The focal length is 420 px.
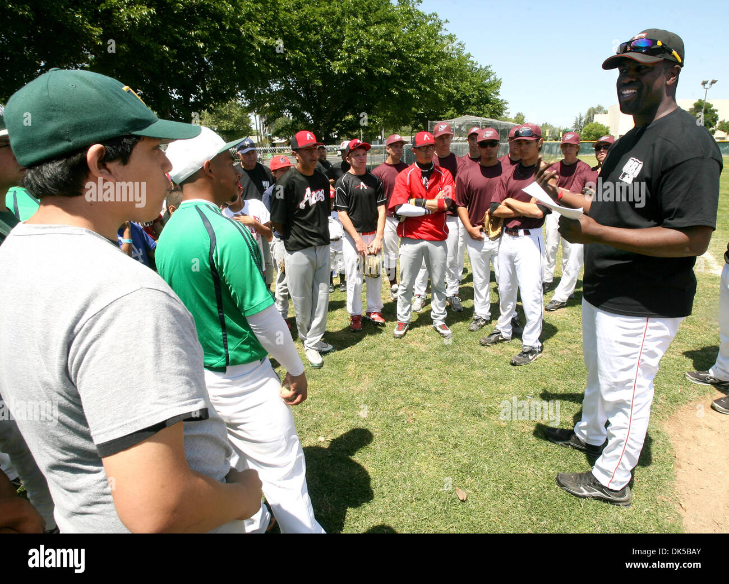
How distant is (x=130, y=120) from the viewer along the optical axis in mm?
1072

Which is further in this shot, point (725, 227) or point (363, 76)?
point (363, 76)

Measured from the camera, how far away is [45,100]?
3.24ft

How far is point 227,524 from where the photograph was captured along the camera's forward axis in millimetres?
1422

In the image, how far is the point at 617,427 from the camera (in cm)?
273

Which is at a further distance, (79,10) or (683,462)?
(79,10)

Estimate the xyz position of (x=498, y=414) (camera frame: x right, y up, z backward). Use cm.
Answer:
(127, -116, -398)

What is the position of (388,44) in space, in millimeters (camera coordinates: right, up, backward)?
(1410, 14661, -24906)

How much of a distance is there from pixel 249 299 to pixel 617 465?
8.58 feet

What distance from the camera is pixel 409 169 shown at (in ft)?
19.2

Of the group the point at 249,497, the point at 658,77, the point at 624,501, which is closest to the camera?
the point at 249,497

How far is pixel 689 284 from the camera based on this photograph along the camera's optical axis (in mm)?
2545

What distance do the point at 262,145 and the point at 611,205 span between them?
41.2m

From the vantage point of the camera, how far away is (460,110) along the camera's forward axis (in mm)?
52062

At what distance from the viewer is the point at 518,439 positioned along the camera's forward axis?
3.61 m

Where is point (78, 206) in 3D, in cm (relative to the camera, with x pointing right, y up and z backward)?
(-71, 21, -104)

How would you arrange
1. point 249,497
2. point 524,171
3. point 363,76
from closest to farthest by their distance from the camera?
point 249,497
point 524,171
point 363,76

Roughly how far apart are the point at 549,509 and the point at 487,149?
4761 millimetres

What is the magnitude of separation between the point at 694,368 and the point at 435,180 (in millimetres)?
3800

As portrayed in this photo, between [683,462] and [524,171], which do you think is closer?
[683,462]

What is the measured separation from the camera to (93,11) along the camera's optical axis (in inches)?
554

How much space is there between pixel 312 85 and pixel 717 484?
94.5 ft

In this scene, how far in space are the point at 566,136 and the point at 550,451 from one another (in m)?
5.49
